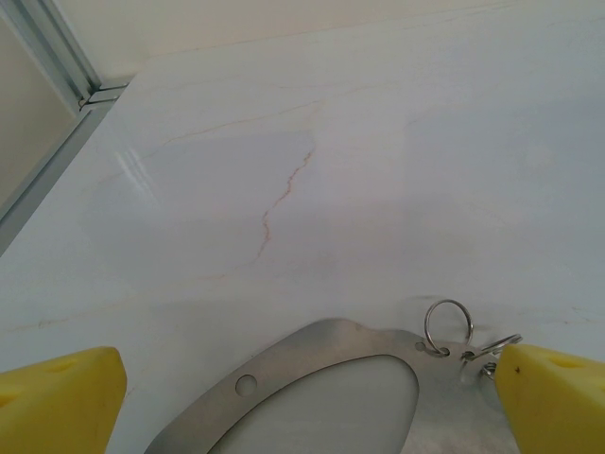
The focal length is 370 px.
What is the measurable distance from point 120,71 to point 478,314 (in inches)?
19.21

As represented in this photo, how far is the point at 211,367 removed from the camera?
168 millimetres

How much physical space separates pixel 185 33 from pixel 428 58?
0.274 meters

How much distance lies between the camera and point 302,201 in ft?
0.759

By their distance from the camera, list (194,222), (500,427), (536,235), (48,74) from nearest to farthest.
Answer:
(500,427), (536,235), (194,222), (48,74)

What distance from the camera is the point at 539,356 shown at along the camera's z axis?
0.261 ft

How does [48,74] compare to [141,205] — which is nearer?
[141,205]

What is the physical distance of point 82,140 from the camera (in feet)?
1.226

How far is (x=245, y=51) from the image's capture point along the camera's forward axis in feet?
1.337

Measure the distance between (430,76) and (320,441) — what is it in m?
0.284

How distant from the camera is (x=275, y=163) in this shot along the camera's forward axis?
0.262 meters

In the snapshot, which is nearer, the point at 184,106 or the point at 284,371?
the point at 284,371

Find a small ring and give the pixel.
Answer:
(447, 325)

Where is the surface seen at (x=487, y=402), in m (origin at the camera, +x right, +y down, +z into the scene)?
(0.070, 0.067, 0.140)

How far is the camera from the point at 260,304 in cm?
18.6

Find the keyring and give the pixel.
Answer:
(317,333)

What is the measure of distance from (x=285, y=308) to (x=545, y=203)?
150 mm

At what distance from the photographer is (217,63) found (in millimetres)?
398

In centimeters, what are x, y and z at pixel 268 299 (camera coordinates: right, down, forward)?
(-1.7, 3.7, 18.7)
